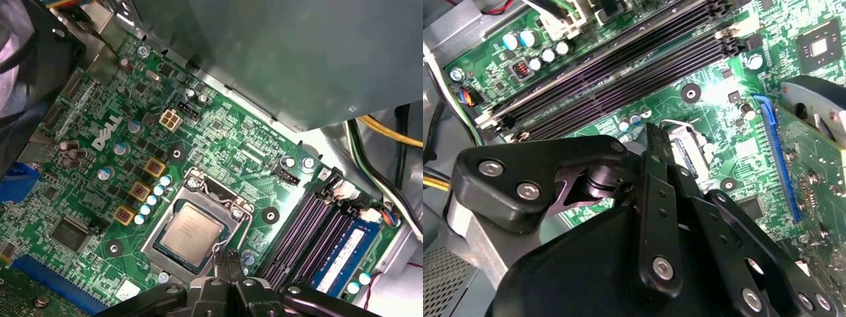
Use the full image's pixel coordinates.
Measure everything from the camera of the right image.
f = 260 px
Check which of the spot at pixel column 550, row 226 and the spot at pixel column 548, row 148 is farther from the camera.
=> the spot at pixel column 550, row 226
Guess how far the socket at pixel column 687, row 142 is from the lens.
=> 0.171 m
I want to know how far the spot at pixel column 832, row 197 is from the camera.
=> 0.118 m
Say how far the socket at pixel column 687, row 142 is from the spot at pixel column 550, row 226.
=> 0.123 m
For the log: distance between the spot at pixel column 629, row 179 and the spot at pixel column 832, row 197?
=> 0.093 m
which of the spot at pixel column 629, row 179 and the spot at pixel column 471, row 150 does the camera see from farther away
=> the spot at pixel column 629, row 179
